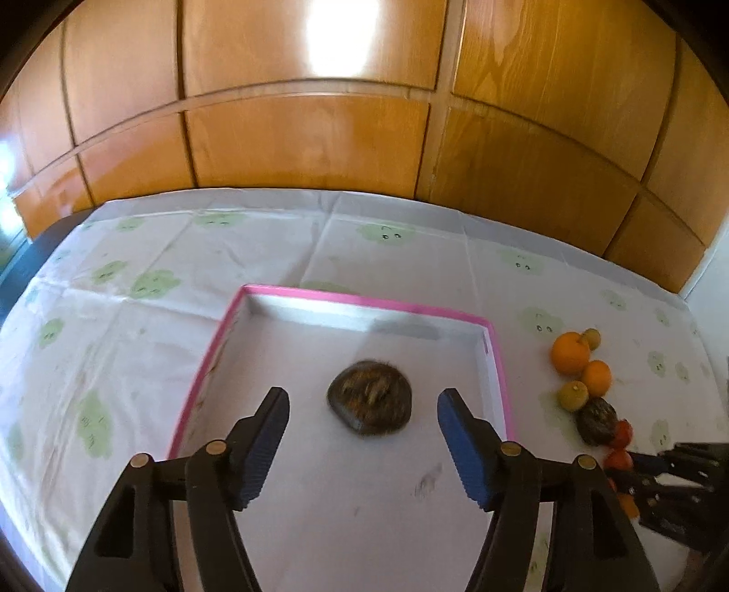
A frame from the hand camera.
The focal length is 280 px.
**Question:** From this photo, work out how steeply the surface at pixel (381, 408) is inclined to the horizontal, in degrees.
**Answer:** approx. 24°

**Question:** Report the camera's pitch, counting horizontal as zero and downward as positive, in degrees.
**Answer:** approx. 45°

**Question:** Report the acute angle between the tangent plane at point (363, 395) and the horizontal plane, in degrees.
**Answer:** approx. 15°

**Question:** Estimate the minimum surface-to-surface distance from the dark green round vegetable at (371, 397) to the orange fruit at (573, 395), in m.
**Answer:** approx. 0.136 meters

